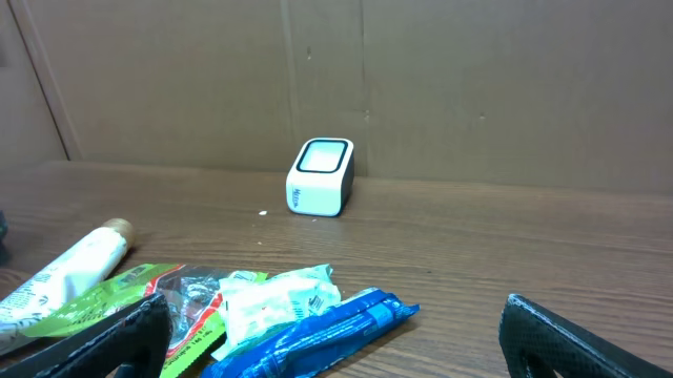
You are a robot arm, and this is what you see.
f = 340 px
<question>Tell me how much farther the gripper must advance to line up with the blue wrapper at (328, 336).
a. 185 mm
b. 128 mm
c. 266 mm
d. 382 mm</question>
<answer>b. 128 mm</answer>
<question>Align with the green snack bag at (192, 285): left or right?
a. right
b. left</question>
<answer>b. left</answer>
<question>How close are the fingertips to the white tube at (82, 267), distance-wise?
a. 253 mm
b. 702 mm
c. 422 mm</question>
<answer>c. 422 mm</answer>
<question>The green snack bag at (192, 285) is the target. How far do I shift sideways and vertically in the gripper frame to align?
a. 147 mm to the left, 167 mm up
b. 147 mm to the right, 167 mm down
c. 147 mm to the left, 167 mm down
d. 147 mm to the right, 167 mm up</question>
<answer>c. 147 mm to the left, 167 mm down</answer>
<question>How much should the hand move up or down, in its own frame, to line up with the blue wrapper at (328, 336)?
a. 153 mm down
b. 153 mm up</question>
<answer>a. 153 mm down</answer>
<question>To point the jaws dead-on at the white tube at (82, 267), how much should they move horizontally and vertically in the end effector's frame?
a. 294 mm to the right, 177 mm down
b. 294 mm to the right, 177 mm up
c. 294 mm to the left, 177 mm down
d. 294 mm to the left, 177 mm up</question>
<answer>c. 294 mm to the left, 177 mm down</answer>
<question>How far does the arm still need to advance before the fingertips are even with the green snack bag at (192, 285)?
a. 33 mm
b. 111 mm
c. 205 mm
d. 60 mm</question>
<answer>c. 205 mm</answer>
